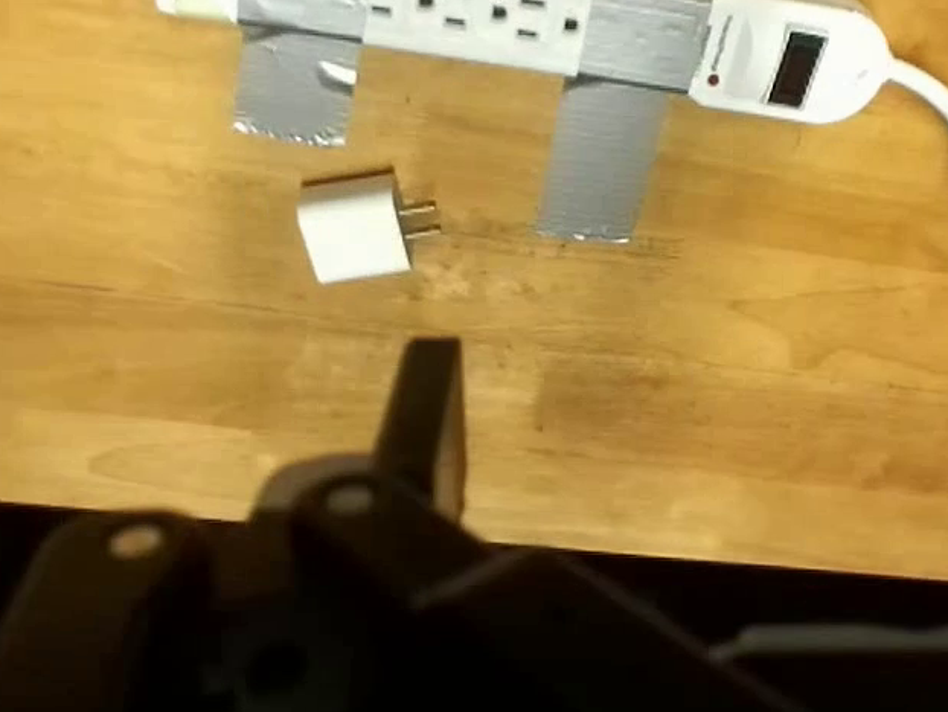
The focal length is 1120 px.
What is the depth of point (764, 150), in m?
0.514
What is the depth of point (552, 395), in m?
0.587
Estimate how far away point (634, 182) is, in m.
0.516
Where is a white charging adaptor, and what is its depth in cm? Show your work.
Pixel: (354, 227)
Edges: (360, 177), (375, 275)
Size in the image = sqrt((375 - 360)^2 + (275 - 177)^2) = 99 px
True size ≈ 4.6 cm
Depth = focal length * true size / size in the image = 1120 * 4.6 / 99 = 52.0 cm
